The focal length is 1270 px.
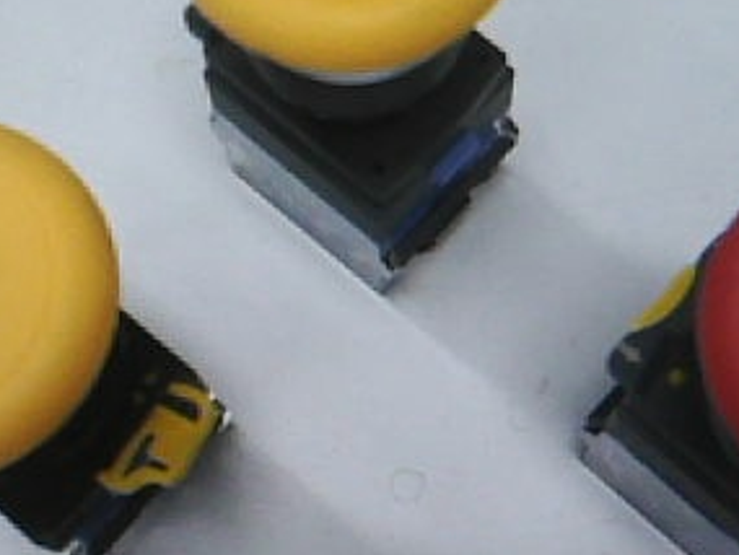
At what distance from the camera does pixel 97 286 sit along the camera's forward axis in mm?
126

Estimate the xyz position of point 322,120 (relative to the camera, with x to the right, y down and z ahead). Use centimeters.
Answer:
(-0.6, -2.0, 16.5)

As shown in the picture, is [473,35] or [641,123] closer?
[473,35]

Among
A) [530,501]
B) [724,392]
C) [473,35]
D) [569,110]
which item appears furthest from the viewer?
[569,110]

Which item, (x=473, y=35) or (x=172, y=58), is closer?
(x=473, y=35)

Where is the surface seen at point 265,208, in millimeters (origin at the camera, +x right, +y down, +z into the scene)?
(-17, -11, 204)

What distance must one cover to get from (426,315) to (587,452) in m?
0.033

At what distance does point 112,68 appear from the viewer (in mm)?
213

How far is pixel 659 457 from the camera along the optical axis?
15.9cm

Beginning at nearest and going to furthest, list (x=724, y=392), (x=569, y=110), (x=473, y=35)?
(x=724, y=392)
(x=473, y=35)
(x=569, y=110)

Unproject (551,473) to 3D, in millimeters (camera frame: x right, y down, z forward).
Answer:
(27, 30, 190)

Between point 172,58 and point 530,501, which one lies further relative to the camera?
point 172,58

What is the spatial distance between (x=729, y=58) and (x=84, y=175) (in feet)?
0.351

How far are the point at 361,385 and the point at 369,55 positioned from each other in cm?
7.5

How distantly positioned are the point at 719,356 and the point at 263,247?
3.83 inches

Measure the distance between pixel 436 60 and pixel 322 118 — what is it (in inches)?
0.79

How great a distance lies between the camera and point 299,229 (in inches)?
8.00

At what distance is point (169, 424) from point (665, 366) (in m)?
0.062

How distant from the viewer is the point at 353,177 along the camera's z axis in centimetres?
16.7

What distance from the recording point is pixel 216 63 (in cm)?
17.2

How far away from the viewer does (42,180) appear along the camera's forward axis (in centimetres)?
12.8

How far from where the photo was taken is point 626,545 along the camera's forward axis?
18.7 centimetres

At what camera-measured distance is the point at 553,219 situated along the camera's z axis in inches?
7.99
